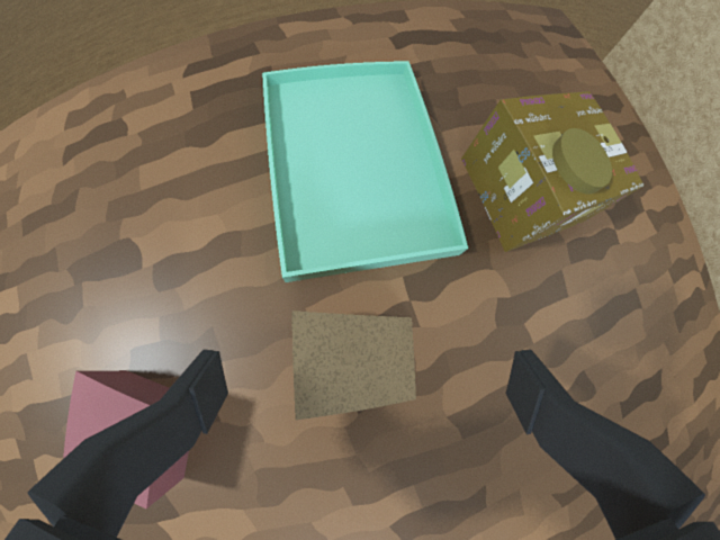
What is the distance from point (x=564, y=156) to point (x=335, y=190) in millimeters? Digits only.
122

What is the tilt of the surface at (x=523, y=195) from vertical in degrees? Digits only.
0

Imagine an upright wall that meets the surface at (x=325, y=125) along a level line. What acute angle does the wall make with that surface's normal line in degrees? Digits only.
0

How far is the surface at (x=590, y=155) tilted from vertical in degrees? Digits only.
90

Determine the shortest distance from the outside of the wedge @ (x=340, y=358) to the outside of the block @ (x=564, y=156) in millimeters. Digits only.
70

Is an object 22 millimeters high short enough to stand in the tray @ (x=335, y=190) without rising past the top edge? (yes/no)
no

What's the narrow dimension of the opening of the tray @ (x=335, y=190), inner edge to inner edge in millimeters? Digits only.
93

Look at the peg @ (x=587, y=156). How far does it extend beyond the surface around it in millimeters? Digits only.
8

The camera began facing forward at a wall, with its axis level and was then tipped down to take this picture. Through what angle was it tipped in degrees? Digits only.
75

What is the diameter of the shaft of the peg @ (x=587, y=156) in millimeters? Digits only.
33

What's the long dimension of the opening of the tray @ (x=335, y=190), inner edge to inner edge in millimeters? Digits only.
131

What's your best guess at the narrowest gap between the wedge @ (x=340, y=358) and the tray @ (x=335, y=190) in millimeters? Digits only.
21

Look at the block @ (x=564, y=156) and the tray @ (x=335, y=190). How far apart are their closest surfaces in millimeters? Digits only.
19

